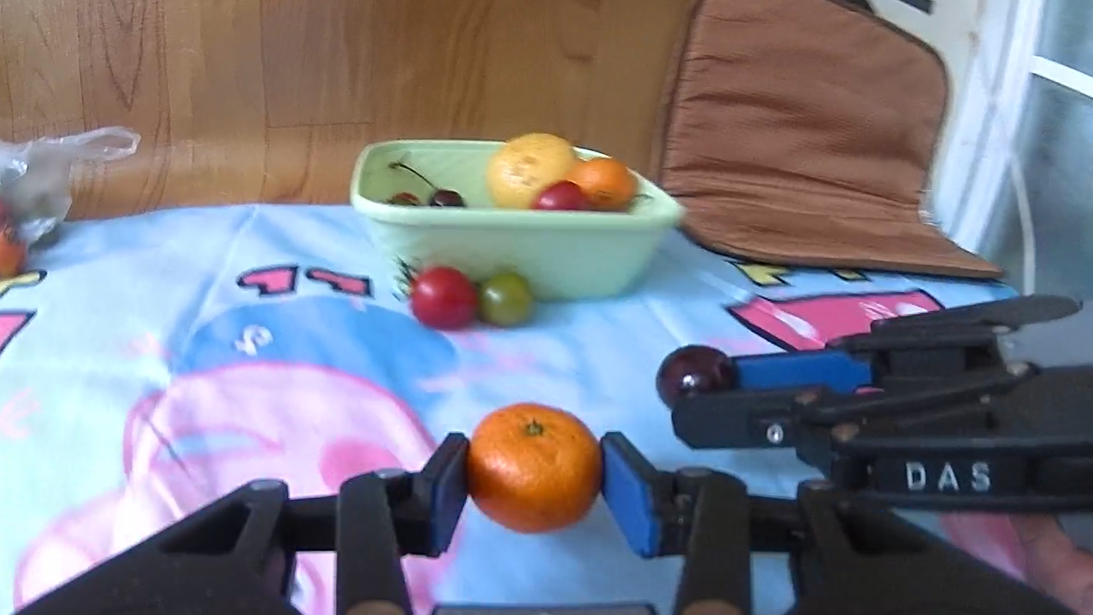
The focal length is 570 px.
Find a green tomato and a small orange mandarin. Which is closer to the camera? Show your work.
Green tomato: pixel (506, 298), depth ~ 26.5 cm
Small orange mandarin: pixel (533, 468), depth ~ 13.6 cm
Comparison: 13.6 < 26.5
Closer to the camera: small orange mandarin
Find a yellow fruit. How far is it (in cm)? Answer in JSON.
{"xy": [529, 167], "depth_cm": 36.0}
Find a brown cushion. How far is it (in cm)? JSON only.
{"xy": [804, 124], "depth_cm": 48.5}
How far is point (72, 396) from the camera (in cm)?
18.1
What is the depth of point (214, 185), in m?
0.393
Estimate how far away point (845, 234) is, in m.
0.446
